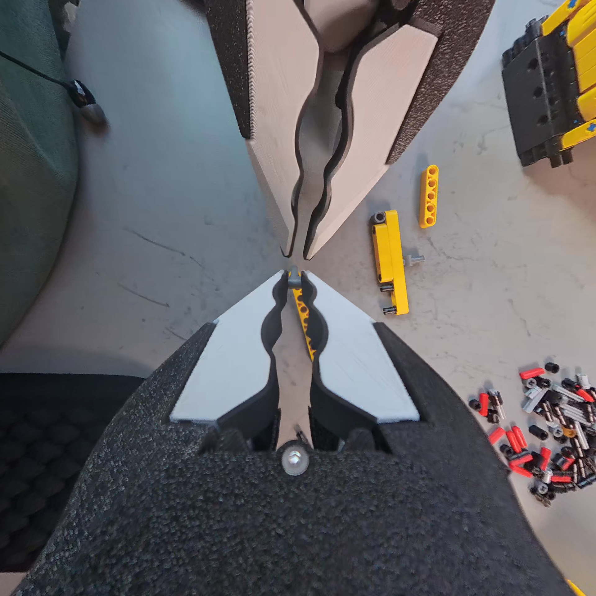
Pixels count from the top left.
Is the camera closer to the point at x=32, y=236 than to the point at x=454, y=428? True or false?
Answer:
false
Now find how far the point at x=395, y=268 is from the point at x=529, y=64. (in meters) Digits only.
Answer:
0.144
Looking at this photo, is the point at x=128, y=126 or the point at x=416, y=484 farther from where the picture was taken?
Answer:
point at x=128, y=126
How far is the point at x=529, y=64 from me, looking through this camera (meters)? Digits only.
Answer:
0.152
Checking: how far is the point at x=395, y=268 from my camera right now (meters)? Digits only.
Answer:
0.169
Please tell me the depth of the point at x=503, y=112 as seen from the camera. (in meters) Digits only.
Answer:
0.171
